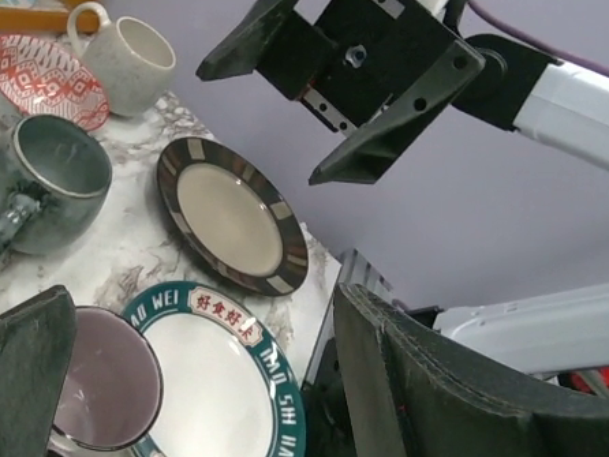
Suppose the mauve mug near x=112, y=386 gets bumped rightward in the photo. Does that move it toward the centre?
Yes.

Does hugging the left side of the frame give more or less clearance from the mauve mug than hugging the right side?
Less.

